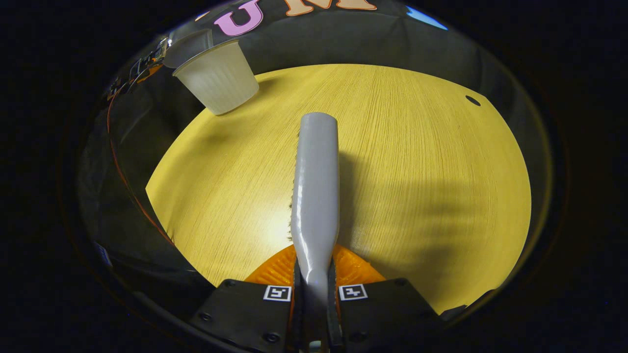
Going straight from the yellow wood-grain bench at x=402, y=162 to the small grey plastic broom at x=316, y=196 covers thirteen centimetres.
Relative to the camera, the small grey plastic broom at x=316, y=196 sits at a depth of ten centimetres.
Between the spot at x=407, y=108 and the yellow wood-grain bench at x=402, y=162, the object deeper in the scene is the spot at x=407, y=108.
